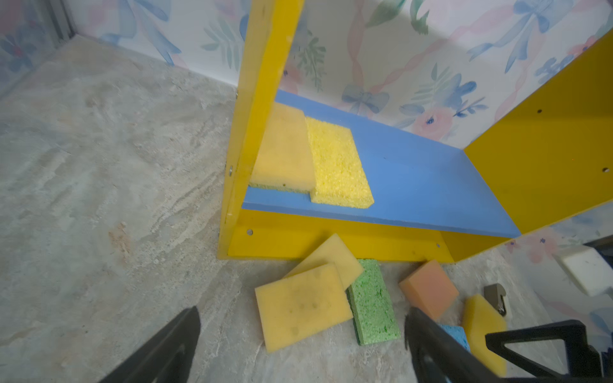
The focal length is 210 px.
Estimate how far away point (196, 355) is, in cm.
24.0
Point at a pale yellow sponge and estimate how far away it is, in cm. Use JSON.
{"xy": [341, 184], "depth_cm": 24.3}
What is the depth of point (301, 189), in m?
0.226
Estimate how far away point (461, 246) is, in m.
0.474
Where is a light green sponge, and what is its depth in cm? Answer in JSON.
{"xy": [369, 296], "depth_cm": 34.5}
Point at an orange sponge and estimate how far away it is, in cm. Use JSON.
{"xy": [428, 289], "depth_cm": 38.5}
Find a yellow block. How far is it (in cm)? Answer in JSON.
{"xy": [303, 304], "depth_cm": 27.6}
